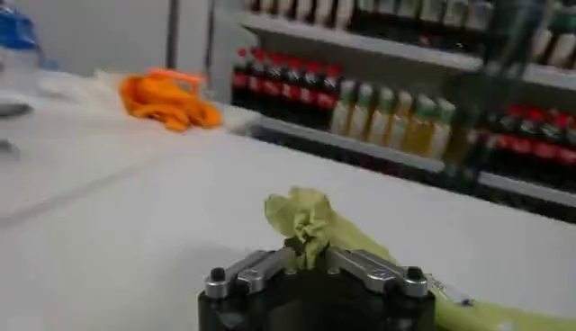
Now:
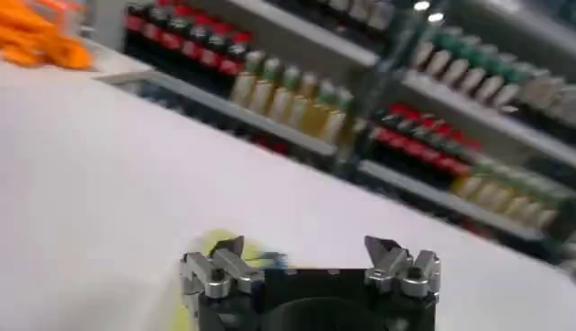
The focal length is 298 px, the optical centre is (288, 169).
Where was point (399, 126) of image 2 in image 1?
[521, 129]
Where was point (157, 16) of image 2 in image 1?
[257, 69]
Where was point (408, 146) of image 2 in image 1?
[537, 149]
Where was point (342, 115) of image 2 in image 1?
[445, 128]
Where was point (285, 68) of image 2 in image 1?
[379, 91]
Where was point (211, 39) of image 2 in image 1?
[306, 78]
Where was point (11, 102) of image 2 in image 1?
[182, 160]
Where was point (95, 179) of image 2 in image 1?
[256, 216]
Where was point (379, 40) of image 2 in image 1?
[478, 41]
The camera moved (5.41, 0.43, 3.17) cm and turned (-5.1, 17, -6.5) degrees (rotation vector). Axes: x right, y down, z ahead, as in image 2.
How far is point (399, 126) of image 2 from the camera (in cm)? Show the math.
Match in image 1: (521, 129)
Lens distortion: small
With the camera's turn undone = (521, 129) rotated by (5.1, -17, 6.5) degrees = (408, 128)
Disparity in x = 408 - 399 = 9 px, too small to triangulate
Estimated depth ≈ 112.5 cm
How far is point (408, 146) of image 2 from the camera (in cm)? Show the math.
Match in image 1: (537, 149)
Lens distortion: small
With the camera's turn undone = (537, 149) rotated by (5.1, -17, 6.5) degrees = (417, 147)
Disparity in x = 417 - 408 = 9 px, too small to triangulate
Estimated depth ≈ 114.8 cm
